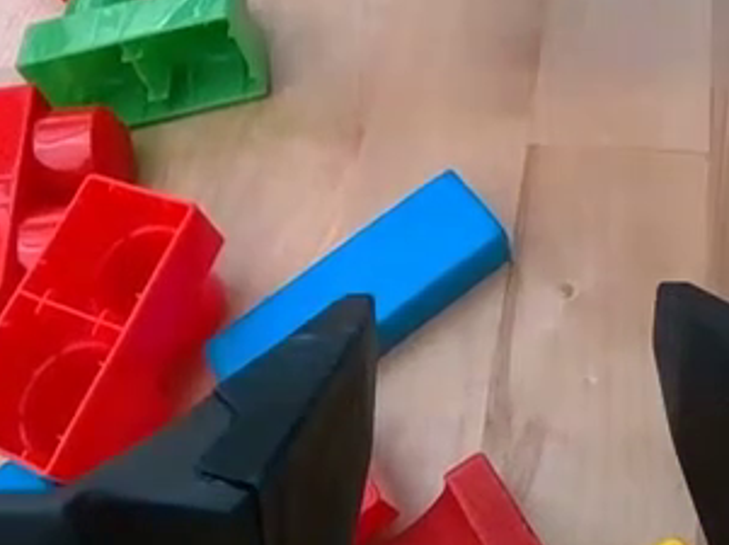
Centring the red two-stud block near 76,379 horizontally in the frame: does it need to travel right or left?
Answer:
Right
Can you confirm whether the red two-stud block near 76,379 is narrower than 0.08 m?
Answer:
Yes
